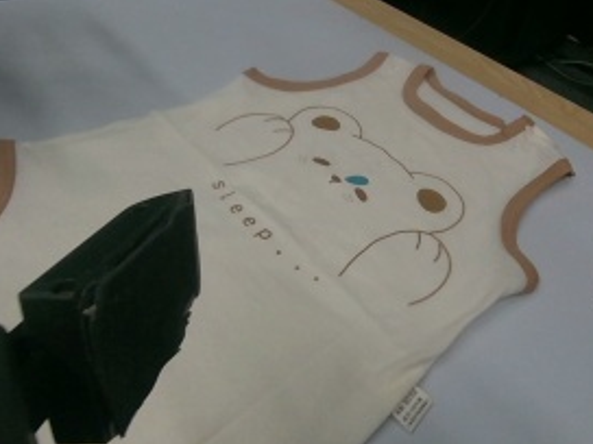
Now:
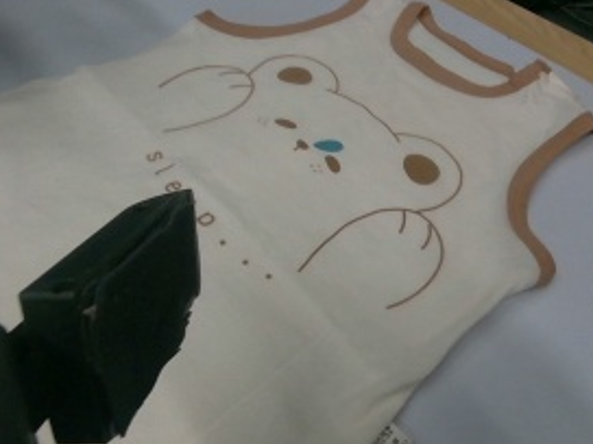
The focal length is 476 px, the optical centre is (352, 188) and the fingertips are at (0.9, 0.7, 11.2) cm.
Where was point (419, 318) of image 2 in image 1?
[434, 312]
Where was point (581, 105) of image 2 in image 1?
[559, 153]
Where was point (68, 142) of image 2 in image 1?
[149, 171]
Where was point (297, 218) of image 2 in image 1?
[336, 236]
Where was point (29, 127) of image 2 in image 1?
[117, 158]
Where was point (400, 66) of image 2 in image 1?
[411, 117]
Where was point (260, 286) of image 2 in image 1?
[310, 286]
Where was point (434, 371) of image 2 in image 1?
[447, 349]
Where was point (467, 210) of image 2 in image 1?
[469, 232]
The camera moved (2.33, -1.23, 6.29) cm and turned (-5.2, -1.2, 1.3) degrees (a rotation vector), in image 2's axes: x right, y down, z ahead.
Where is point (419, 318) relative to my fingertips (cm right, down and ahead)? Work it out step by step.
In image 1: (434, 312)
Lens distortion: small
Corrected for the turn = (434, 312) rotated by (5.2, 1.2, -1.3) degrees = (445, 265)
Disparity in y = 265 - 318 = -53 px
Pixels from centre = 265 - 188 = 77 px
Depth = (focal length * move down - pixels from centre * move ahead) / disparity = (476 * (-1.23) - 77 * 6.29) / (-53) = (-585.48 - 484.33) / (-53) = -1069.81 / (-53) = 20.2 cm
Right of the camera = (x - centre x) * depth / focal length = (419 - 352) * 20.2 / 476 = 2.8 cm
Down from the camera = (y - centre y) * depth / focal length = (318 - 188) * 20.2 / 476 = 5.5 cm
From the fingertips = (right, down, depth) - fingertips = (2.8, 5.5, 20.2) - (0.9, 0.7, 11.2) = (1.9, 4.8, 9.0) cm
If I closed now, would that point be between the fingertips? no
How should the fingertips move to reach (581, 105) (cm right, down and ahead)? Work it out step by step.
In image 1: (559, 153)
Lens distortion: small
Corrected for the turn = (559, 153) rotated by (5.2, 1.2, -1.3) degrees = (572, 104)
Disparity in x = 572 - 581 = -9 px, too small to triangulate
Estimated depth ≈ 30.5 cm
Right of the camera ≈ 14.8 cm
Down from the camera ≈ -5.4 cm
From the fingertips = (right, down, depth) - fingertips = (14.8, -5.4, 30.5) - (0.9, 0.7, 11.2) = (13.9, -6.1, 19.3) cm
If I closed now, would that point be between the fingertips? no
